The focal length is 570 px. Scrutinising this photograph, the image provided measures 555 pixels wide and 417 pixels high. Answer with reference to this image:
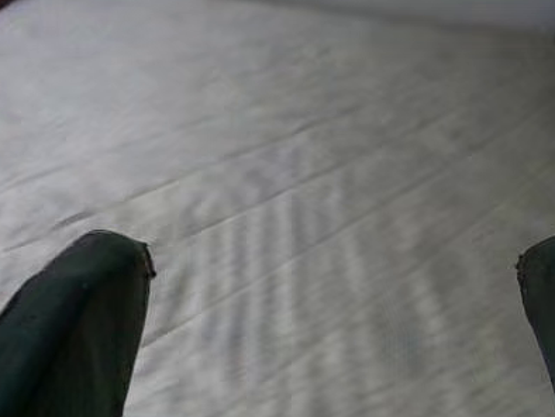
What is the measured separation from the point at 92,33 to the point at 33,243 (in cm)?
57.2

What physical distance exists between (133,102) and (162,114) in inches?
2.22

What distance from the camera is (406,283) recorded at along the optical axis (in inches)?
24.44

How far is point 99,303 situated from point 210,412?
0.421 m

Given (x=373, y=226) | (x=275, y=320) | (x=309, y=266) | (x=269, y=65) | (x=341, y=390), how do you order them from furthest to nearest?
1. (x=269, y=65)
2. (x=373, y=226)
3. (x=309, y=266)
4. (x=275, y=320)
5. (x=341, y=390)

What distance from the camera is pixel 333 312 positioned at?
0.574 meters

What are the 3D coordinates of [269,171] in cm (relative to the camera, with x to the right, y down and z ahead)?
(-0.9, -4.9, 76.5)

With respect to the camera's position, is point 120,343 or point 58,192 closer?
point 120,343

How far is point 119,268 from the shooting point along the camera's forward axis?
8.6 cm

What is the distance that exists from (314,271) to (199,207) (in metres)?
0.163

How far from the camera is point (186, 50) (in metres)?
1.044

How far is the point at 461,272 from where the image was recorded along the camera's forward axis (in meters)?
0.648

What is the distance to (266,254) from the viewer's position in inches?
24.85

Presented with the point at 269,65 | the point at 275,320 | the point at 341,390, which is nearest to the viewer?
the point at 341,390

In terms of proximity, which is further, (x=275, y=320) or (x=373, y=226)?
(x=373, y=226)

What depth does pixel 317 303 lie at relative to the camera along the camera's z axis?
580mm

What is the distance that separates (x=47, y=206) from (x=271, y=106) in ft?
1.287

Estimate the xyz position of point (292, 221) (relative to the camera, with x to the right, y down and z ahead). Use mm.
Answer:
(18, 16, 684)

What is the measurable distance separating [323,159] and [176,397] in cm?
42.5

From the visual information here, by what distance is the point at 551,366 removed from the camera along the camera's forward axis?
9.4 centimetres

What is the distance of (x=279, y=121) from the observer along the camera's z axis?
0.878 metres

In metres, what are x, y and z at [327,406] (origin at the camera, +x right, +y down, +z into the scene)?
(0.043, 0.168, 0.485)

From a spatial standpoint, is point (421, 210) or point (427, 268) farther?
point (421, 210)
